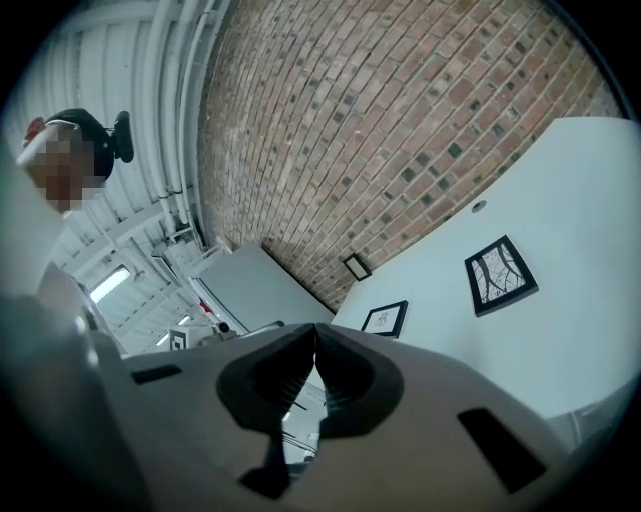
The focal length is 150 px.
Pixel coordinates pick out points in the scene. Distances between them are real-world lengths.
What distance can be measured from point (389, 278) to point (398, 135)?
0.52 metres

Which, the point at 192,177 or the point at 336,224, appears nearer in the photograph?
the point at 336,224

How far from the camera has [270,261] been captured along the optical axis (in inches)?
42.76

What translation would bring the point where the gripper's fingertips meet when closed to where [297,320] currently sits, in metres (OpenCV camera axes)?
(-0.138, 0.398, 0.840)

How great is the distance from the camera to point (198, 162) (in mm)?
1085

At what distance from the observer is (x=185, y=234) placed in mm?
1629

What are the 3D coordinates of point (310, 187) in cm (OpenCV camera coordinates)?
(-4.3, -31.3, 69.1)

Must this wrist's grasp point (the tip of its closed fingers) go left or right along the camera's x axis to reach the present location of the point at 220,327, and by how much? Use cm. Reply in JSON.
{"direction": "left", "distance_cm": 15.5}

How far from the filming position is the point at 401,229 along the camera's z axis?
0.58 metres

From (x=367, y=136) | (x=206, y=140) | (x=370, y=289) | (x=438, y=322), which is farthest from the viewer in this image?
(x=206, y=140)

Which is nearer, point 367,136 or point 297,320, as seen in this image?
point 367,136

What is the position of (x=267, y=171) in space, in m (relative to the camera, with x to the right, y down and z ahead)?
(-0.290, -0.454, 0.761)

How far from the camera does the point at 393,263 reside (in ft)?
2.04

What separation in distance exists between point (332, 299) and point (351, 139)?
39.43 inches

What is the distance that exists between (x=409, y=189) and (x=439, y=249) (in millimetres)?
243

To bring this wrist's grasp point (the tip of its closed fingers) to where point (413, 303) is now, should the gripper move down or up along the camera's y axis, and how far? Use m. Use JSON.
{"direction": "down", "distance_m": 0.077}

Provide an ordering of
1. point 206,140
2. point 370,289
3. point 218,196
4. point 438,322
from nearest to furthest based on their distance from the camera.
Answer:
1. point 438,322
2. point 370,289
3. point 206,140
4. point 218,196

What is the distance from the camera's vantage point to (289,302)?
99.2 centimetres

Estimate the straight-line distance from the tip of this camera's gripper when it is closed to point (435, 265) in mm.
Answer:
418

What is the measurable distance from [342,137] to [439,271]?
1.856ft

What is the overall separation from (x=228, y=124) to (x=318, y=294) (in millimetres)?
1358

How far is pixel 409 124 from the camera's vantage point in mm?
362

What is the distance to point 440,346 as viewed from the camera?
0.639ft

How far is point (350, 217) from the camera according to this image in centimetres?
67.4

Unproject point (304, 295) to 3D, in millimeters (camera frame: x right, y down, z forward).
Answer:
(-108, 312, 1070)

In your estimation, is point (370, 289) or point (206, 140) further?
point (206, 140)

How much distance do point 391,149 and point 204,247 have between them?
266.7 cm
